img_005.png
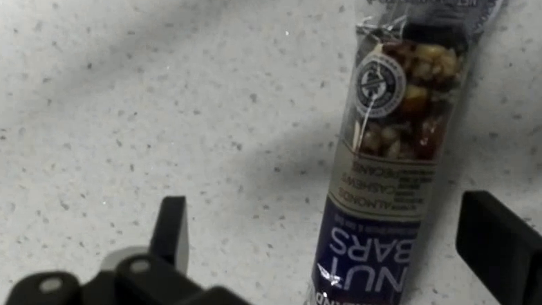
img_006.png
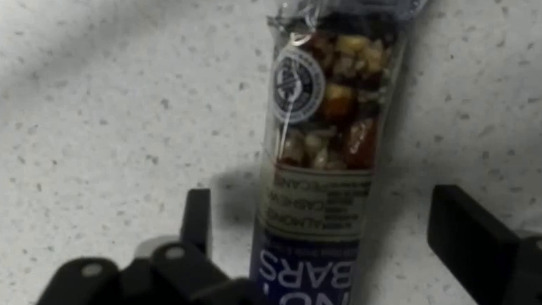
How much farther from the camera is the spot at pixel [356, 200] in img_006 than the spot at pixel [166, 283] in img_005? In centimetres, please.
4.6 cm
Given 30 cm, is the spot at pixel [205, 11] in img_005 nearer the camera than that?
yes
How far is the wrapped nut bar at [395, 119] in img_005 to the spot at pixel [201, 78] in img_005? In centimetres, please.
approx. 6.9 cm
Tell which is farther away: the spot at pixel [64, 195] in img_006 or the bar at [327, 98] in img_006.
the spot at pixel [64, 195] in img_006
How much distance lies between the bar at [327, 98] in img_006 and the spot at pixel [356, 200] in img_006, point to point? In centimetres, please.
approx. 3.3 cm
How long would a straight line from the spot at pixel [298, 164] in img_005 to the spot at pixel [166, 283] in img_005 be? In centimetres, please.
approx. 9.8 cm
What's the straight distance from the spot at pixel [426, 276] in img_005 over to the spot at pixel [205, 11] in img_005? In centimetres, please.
approx. 13.7 cm
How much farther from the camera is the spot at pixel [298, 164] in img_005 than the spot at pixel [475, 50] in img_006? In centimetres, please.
4.6 cm
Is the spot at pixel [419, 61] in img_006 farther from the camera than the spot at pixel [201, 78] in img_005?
no
